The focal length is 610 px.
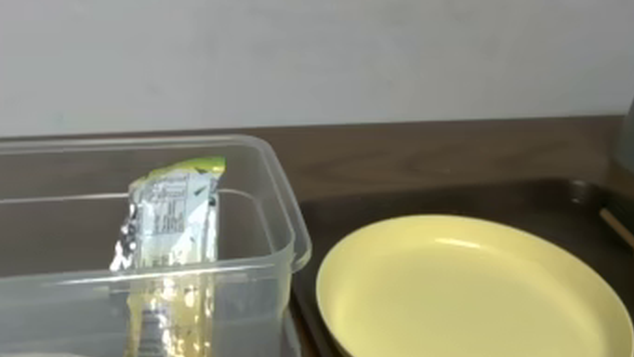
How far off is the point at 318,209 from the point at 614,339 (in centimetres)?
22.1

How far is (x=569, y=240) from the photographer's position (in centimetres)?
45.7

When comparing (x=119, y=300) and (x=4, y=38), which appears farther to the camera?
(x=4, y=38)

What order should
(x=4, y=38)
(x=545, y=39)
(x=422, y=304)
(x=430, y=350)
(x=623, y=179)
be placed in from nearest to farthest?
(x=430, y=350) → (x=422, y=304) → (x=4, y=38) → (x=623, y=179) → (x=545, y=39)

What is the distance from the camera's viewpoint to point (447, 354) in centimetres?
33.6

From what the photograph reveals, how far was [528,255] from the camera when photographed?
0.413 meters

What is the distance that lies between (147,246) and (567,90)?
546mm

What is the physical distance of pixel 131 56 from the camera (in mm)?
564

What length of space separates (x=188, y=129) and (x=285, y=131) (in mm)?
96

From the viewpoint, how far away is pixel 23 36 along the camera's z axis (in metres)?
0.536

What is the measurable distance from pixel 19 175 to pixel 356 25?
367mm

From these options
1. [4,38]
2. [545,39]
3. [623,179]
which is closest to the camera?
[4,38]

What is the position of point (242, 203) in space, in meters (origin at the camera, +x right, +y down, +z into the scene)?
(-0.042, 0.015, 0.342)

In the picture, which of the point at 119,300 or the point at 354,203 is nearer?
the point at 119,300

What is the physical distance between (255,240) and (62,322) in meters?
0.114

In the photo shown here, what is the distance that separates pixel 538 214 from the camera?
19.27 inches

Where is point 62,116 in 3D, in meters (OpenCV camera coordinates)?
(-0.241, -0.058, 0.574)

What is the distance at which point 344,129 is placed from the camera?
2.072 ft

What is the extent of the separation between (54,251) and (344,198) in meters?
0.221

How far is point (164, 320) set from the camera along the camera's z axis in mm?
247

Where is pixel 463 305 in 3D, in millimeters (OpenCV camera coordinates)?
(92, 80, 376)

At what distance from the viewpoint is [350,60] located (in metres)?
0.613

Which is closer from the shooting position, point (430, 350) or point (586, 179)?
point (430, 350)
